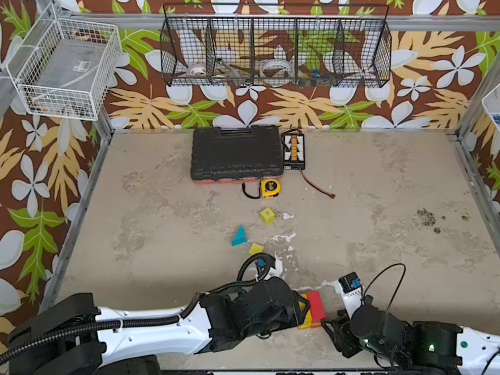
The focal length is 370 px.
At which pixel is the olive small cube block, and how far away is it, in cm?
(268, 215), 99.5 cm
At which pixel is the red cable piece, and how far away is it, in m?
(311, 185), 1.093 m
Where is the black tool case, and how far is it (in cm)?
(237, 153), 113.7 cm
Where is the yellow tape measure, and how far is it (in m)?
(271, 187), 1.059 m
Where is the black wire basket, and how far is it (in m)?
(254, 44), 0.983 m
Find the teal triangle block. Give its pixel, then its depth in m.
(240, 237), 0.981 m
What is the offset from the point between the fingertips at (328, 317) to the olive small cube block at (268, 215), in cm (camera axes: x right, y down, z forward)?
-13.0, -19.9, 18.8
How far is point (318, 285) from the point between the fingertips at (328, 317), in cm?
10.7
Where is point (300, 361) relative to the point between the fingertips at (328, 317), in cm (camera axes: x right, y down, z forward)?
-6.1, 9.2, -0.5
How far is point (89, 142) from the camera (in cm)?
118.3
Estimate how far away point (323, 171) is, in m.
1.12
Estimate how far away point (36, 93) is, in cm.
77.1
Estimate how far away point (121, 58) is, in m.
1.04
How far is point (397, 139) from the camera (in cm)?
121.0
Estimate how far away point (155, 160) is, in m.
1.17
